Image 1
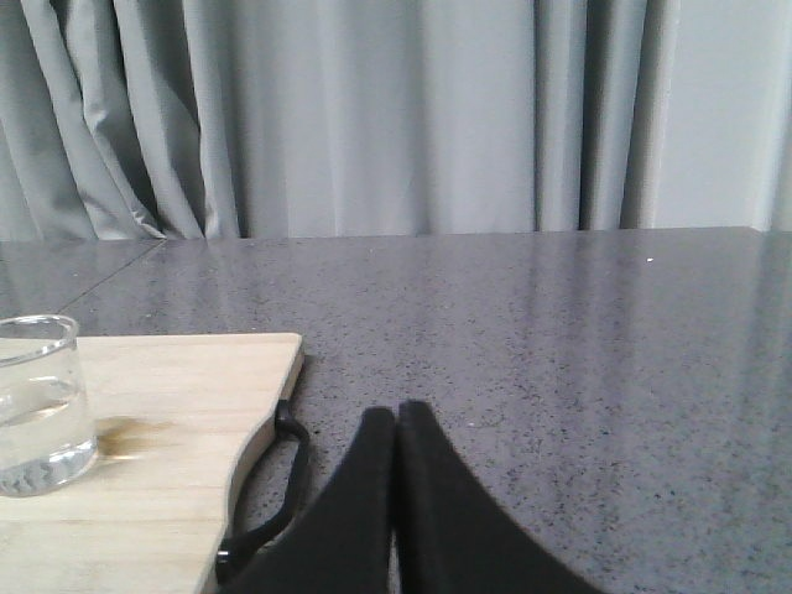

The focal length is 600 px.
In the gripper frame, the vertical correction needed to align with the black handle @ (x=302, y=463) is 10 cm down.
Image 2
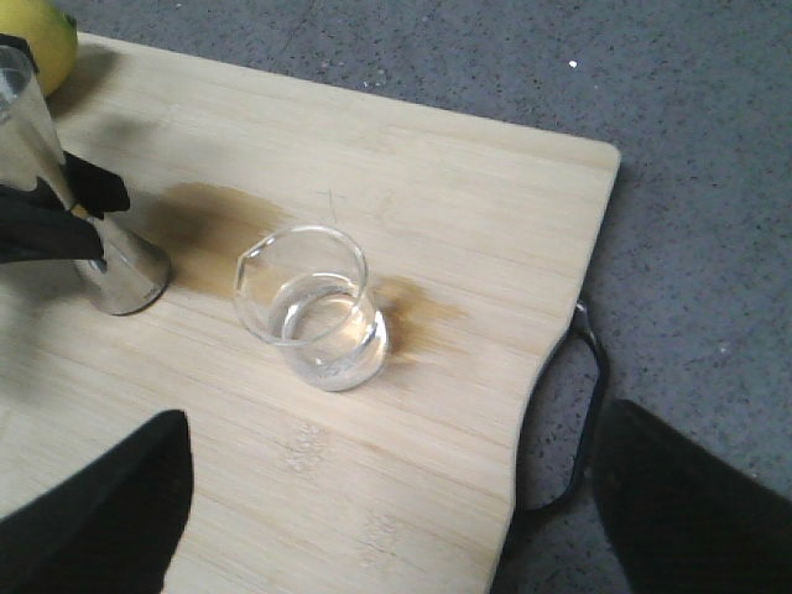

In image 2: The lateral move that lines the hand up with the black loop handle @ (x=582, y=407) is 8 cm right.
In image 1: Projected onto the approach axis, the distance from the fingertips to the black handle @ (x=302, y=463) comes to 13 cm.
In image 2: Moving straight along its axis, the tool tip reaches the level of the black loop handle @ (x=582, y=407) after 12 cm.
